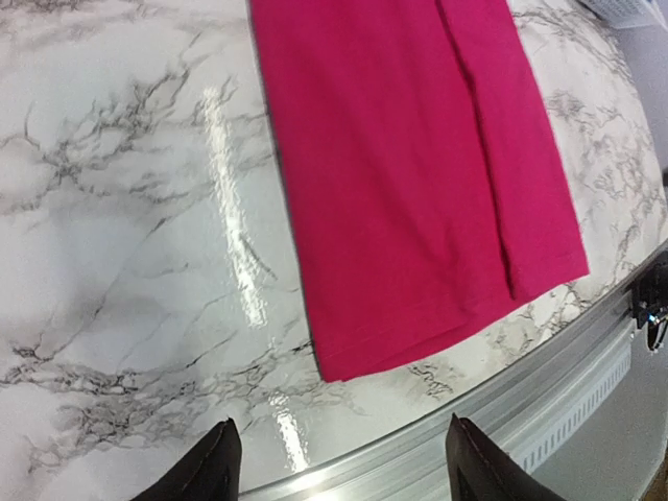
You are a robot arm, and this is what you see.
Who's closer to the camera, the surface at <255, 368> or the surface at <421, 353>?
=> surface at <255, 368>
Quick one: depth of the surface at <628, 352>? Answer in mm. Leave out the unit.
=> 340
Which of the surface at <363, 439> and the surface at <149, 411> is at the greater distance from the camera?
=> surface at <363, 439>
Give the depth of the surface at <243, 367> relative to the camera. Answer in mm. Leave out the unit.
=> 166
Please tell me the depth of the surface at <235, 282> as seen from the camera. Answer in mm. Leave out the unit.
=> 167
